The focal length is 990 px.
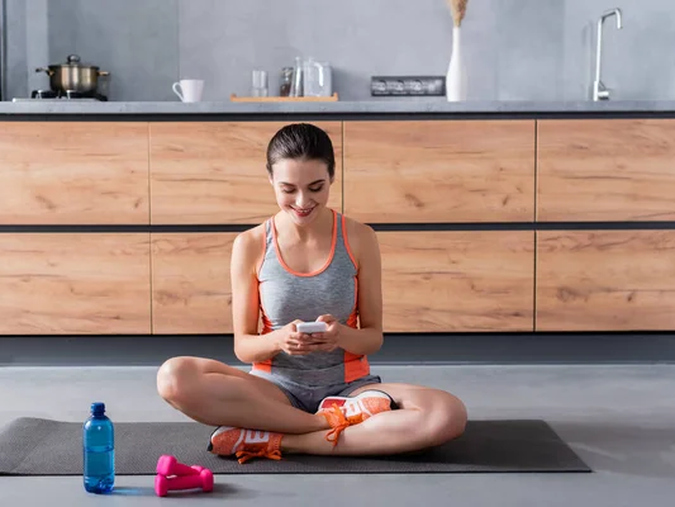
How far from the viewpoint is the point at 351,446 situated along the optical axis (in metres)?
2.14

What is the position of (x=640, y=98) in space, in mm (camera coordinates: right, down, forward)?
(1255, -643, 4111)

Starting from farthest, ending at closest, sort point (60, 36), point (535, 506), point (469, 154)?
1. point (60, 36)
2. point (469, 154)
3. point (535, 506)

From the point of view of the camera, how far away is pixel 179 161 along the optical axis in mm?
3389

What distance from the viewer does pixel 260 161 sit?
11.1 feet

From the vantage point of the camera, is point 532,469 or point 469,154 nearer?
point 532,469

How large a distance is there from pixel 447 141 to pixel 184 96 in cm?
106

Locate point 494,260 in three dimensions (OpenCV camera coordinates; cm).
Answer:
(54, 2, 342)

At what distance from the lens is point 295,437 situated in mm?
2169

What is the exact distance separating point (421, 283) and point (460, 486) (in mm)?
1487

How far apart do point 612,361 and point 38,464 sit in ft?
6.97

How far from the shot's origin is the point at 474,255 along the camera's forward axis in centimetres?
341

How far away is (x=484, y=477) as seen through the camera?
80.2 inches

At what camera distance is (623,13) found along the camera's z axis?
13.4 ft

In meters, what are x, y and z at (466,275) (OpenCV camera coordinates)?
(0.45, 0.08, 3.42)

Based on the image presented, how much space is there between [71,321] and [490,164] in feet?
5.08

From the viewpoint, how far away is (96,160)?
3.38 m

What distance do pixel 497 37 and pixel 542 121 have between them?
815 millimetres

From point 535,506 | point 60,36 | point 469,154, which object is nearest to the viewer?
point 535,506

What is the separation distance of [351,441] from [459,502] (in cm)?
34

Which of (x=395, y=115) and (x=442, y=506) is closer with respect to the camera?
(x=442, y=506)

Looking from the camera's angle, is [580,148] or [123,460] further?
[580,148]

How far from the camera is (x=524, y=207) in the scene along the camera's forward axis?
3415mm
